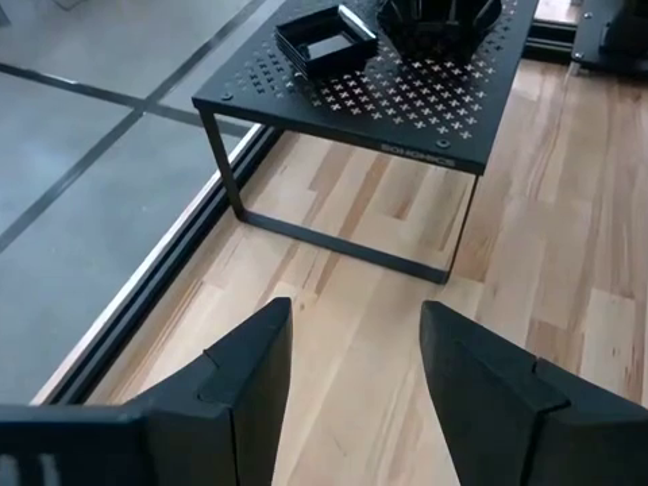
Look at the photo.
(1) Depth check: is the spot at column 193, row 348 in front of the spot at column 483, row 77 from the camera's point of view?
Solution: No.
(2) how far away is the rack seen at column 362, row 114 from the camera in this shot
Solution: 31.5 centimeters.
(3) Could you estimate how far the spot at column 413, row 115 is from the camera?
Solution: 31.0 centimeters.
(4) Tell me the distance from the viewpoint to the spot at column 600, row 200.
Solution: 44.4 centimeters.
